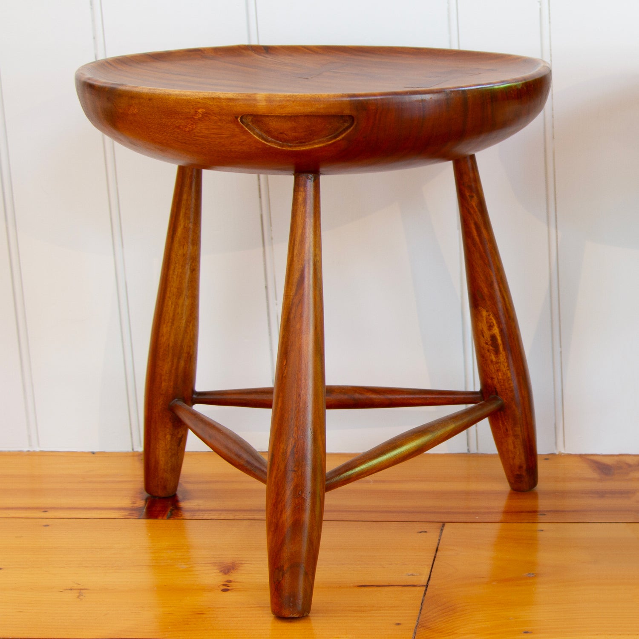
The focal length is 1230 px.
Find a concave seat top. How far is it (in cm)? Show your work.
Position in the image: (312, 106)
Opposite edges: (82, 106), (542, 103)
Size in the image = √((542 − 82)² + (106 − 103)²) = 460 px
Real size ≈ 41.0 cm
Depth = focal length × real size ÷ size in the image = 1230 × 41.0 ÷ 460 = 109.6 cm
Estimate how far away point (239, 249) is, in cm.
153.0
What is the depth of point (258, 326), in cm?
154.8
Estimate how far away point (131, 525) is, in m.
1.386
